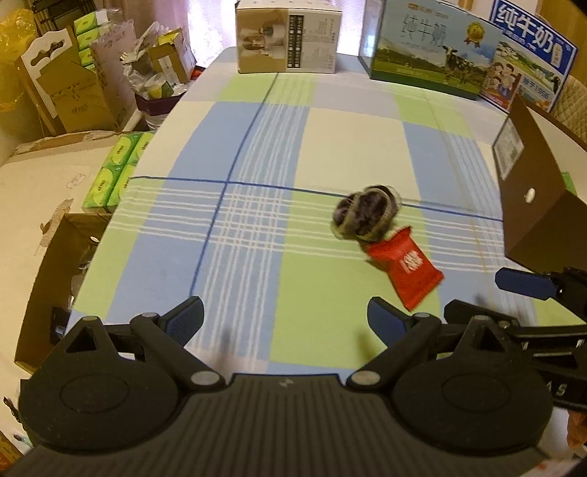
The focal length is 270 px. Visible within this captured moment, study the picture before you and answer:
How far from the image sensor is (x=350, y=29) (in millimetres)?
1045

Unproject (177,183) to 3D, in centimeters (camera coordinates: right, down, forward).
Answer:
(-12.4, -5.7, 29.1)

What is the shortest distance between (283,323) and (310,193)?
0.14 meters

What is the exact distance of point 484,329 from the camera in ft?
0.24

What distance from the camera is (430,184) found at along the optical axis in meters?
0.30

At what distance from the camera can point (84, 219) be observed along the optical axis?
1.502ft

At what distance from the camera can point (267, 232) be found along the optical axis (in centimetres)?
25.8

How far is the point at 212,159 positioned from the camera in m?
0.31

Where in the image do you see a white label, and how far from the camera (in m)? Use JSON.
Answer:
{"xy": [509, 148], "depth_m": 0.293}

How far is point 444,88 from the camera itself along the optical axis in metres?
0.45

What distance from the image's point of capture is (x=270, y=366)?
0.19m

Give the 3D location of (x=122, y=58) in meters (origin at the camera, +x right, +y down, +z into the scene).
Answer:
(-0.585, -0.624, 0.698)

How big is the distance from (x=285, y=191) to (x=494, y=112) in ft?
1.83

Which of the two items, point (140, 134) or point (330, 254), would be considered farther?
point (140, 134)

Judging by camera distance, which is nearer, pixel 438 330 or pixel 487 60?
pixel 438 330

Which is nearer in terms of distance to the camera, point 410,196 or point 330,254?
point 330,254

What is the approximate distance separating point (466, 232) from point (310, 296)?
0.649 ft

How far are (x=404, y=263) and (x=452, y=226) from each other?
0.353ft
